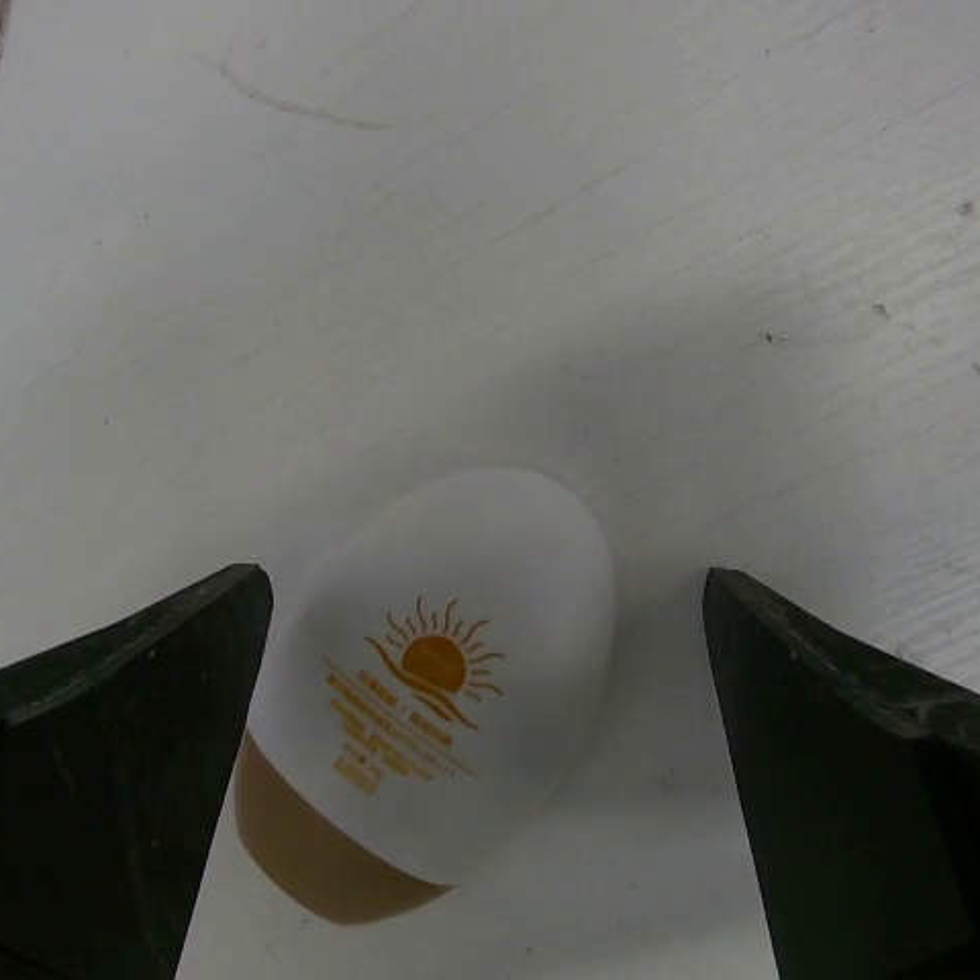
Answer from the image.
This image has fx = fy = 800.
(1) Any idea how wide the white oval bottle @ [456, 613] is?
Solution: about 6.2 cm
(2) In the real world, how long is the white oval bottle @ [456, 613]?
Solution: about 10.0 cm
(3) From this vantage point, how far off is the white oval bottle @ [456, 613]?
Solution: about 14.4 cm
